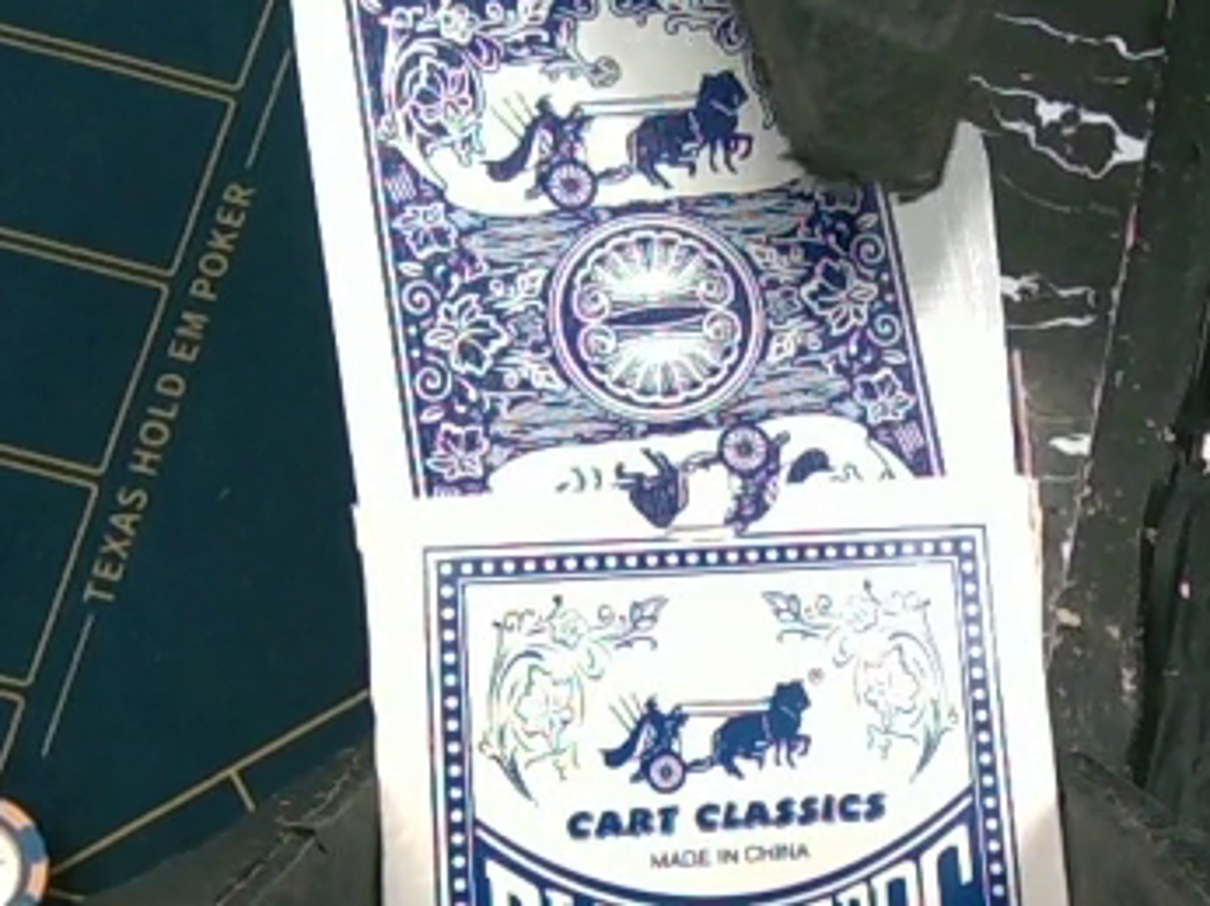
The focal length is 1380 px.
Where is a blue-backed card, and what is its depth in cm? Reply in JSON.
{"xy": [592, 281], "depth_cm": 13.7}
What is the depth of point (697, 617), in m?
0.131
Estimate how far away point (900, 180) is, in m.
0.125
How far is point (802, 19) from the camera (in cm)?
11.8
